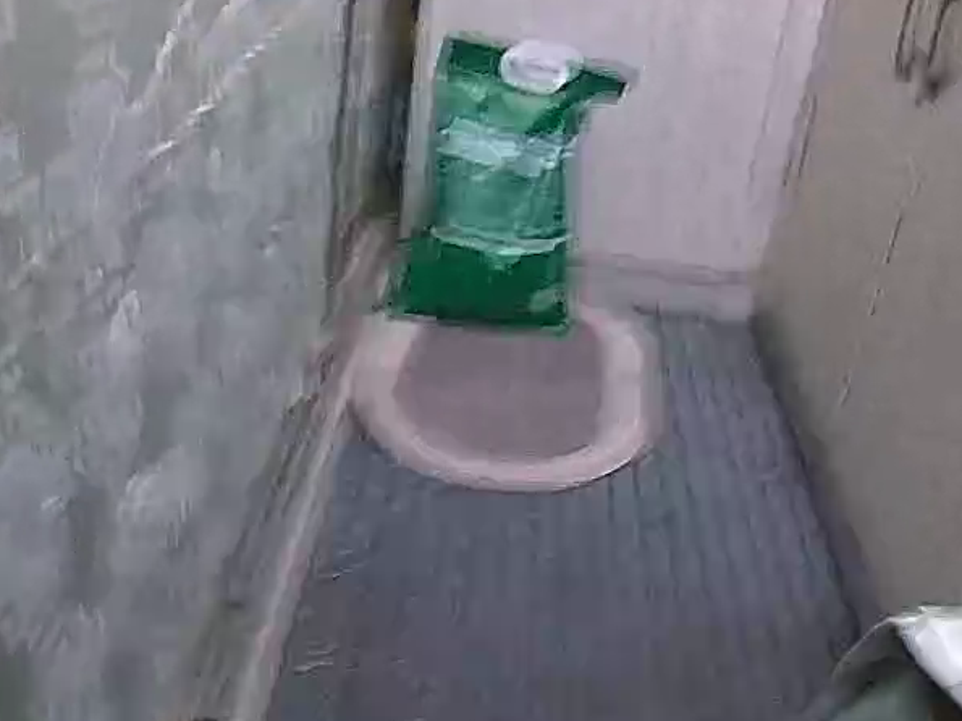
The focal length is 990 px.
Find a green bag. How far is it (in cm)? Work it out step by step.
Position in the image: (490, 252)
Endpoints: (486, 324), (537, 47)
Span in the image = √((537 − 486)² + (324 − 47)²) = 282 px
Actual span ≈ 42.0 cm
Depth = focal length × actual span / span in the image = 990 × 42.0 / 282 = 147.4 cm
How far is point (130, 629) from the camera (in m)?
0.537
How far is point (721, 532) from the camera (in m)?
1.147
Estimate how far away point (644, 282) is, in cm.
159.0
